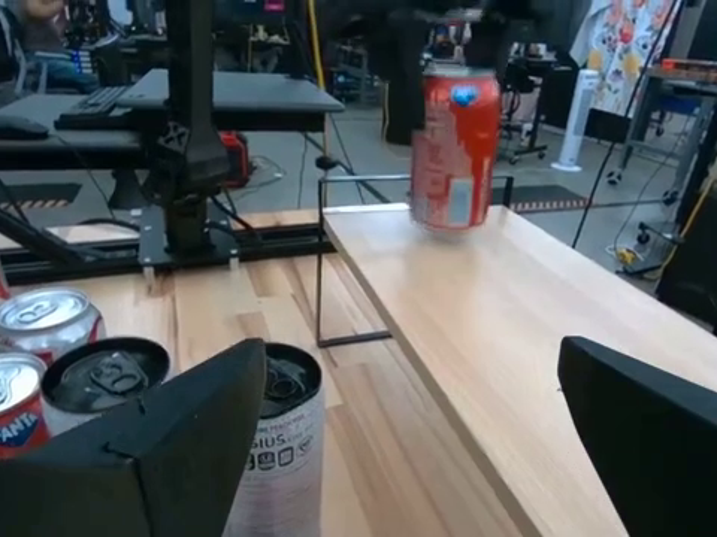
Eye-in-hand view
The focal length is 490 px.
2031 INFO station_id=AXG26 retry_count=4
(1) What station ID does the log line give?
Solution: AXG26
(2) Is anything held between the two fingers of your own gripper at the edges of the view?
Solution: No, nothing is held between my two black gripper fingers.
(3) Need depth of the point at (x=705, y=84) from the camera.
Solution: About 2.5 metres from the camera.
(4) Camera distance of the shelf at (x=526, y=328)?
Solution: Roughly 0.3 metres from the viewpoint.
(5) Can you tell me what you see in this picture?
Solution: In a cluttered workshop, several drink cans stand on a wooden tabletop at the left, while a red can is at the far end of a raised light-wood board beneath dark robotic equipment.
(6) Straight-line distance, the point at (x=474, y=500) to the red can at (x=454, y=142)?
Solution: About 0.3 metres, straight-line.
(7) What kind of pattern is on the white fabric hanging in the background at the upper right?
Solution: It has a colourful, floral-looking print on white.
